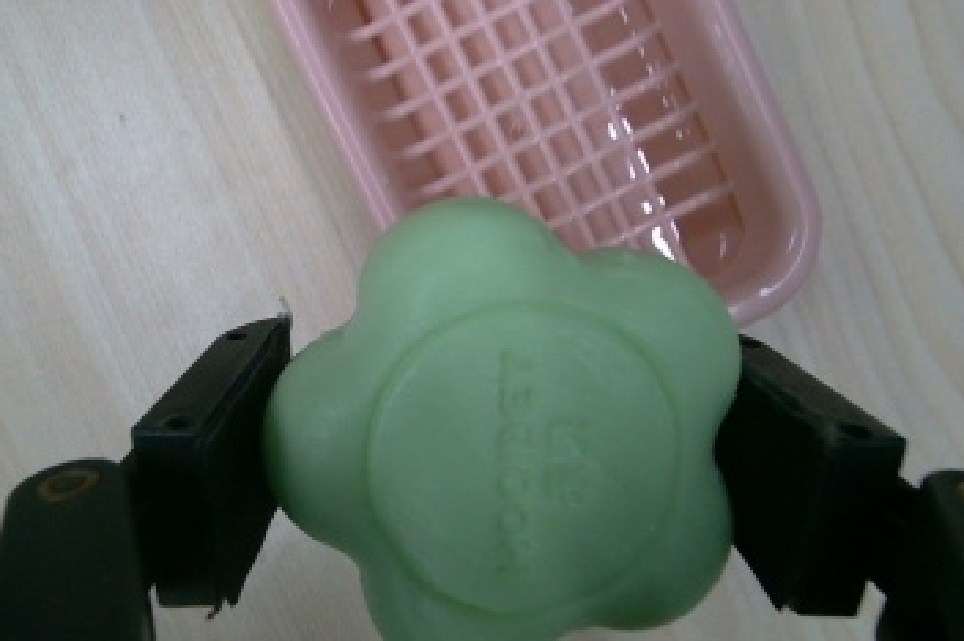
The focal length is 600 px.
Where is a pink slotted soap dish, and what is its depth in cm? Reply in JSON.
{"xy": [612, 108], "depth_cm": 13.7}
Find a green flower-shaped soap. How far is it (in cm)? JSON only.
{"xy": [499, 436], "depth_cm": 6.5}
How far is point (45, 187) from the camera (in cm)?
15.5
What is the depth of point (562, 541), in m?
0.067
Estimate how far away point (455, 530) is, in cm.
6.7
